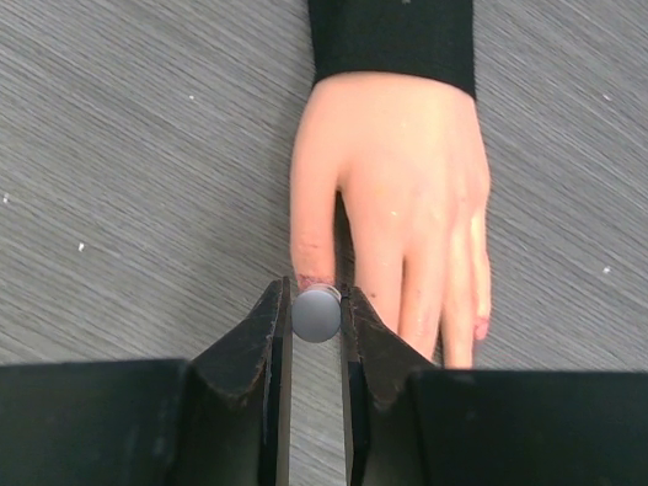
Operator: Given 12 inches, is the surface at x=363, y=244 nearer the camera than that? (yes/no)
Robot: Yes.
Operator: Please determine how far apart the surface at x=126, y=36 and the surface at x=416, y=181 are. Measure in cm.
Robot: 13.8 centimetres.
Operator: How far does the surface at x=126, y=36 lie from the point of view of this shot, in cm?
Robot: 20.4 centimetres.
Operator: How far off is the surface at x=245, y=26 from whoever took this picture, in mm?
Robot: 214 millimetres.
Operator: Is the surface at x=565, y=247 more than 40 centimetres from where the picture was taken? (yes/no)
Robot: No.
